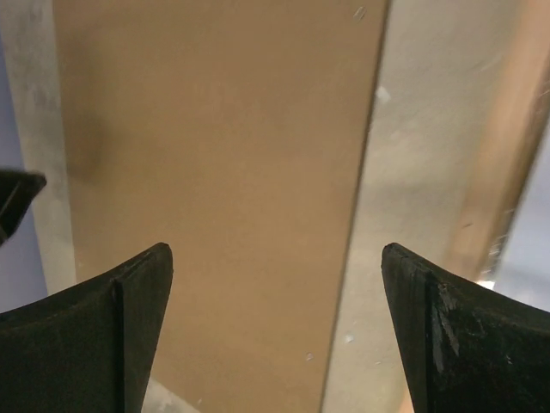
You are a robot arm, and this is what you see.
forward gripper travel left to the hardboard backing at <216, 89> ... 5.5 in
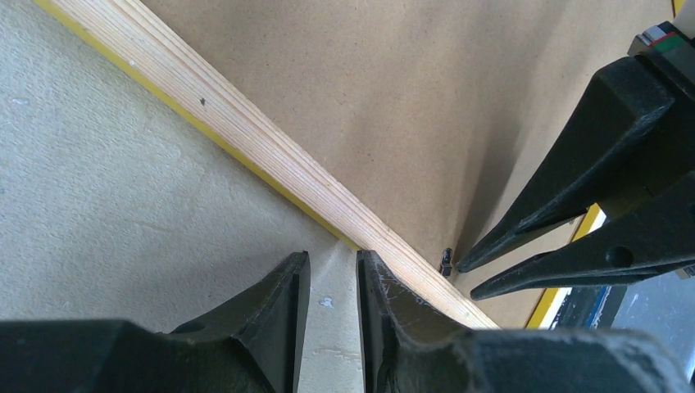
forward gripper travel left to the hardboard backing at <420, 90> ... 2.5 in
